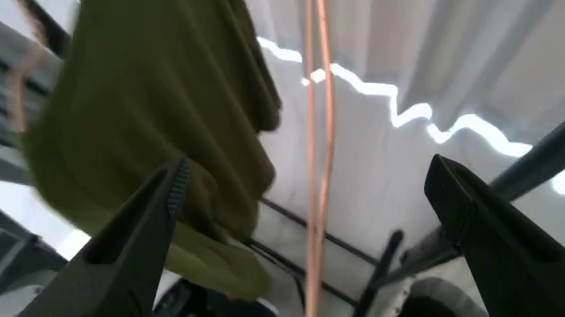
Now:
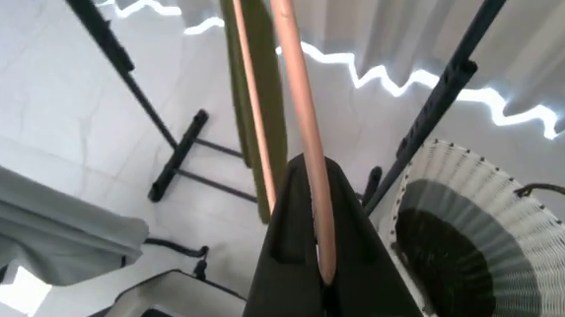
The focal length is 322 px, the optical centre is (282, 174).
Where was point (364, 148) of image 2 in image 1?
[390, 200]
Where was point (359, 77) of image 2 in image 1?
[399, 113]
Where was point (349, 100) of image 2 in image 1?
[384, 140]
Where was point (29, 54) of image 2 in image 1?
hidden
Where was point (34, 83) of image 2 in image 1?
hidden
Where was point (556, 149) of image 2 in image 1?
out of view
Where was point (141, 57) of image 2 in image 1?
hidden
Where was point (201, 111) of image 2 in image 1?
hidden
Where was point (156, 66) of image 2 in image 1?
hidden
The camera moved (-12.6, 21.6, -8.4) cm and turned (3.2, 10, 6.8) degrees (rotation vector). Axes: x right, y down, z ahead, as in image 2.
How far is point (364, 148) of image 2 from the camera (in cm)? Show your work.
Same point in image 1: (390, 200)
Lens distortion: small
Without the rotation = (390, 200) rotated by (-3.2, -10, -6.8) degrees = (334, 207)
Shift in y = 207 − 148 = 59 px
Pixels from centre = 207 − 174 = 33 px
Depth = (focal length × move down − pixels from centre × move ahead) / shift = (322 × 21.6 − 33 × (-8.4)) / 59 = (6955.2 − (-277.2)) / 59 = 7232.4 / 59 = 122.6 cm
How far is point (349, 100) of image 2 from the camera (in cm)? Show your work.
Same point in image 1: (384, 140)
Lens distortion: small
Without the rotation = (384, 140) rotated by (-3.2, -10, -6.8) degrees = (321, 151)
Shift in y = 151 − 100 = 51 px
Pixels from centre = 151 − 174 = -23 px
Depth = (focal length × move down − pixels from centre × move ahead) / shift = (322 × 21.6 − (-23) × (-8.4)) / 51 = (6955.2 − 193.2) / 51 = 6762 / 51 = 132.6 cm
